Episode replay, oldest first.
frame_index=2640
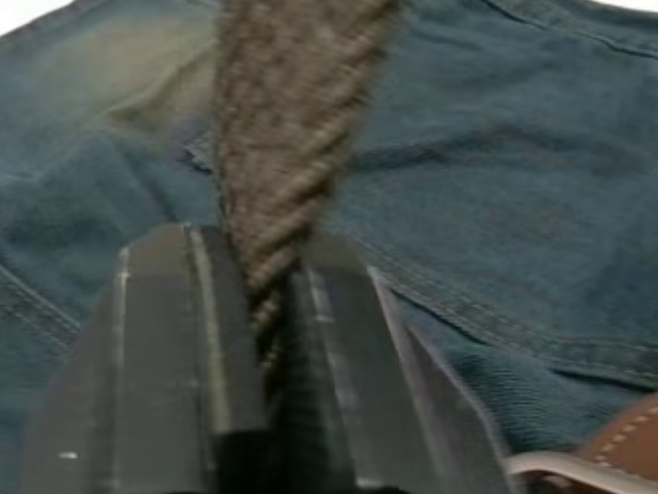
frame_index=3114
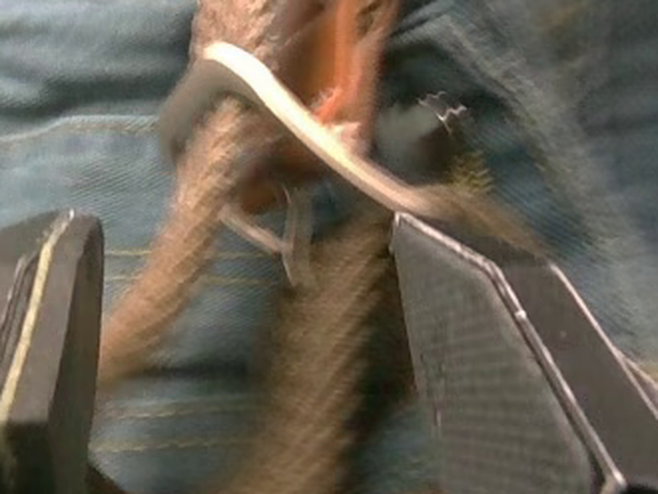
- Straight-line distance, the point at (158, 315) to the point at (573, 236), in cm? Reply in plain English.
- Close to 8 centimeters.
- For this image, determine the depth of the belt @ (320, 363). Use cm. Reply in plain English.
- The camera is 12 centimeters from the belt @ (320, 363).
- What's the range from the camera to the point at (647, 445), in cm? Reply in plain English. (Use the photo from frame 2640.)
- Approximately 17 centimeters.
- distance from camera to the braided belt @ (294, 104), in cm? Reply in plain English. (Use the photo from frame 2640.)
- 8 centimeters or so.
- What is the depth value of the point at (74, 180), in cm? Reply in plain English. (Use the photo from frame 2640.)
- It's about 29 centimeters away.
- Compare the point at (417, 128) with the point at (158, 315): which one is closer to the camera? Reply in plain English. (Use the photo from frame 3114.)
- The closer one is the point at (158, 315).
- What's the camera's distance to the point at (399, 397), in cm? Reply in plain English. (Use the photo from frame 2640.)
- Somewhere near 7 centimeters.
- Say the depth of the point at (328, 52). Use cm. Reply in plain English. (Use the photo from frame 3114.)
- That's 13 centimeters.
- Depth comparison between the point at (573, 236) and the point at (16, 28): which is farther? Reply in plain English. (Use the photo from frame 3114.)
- I'd go with the point at (16, 28).
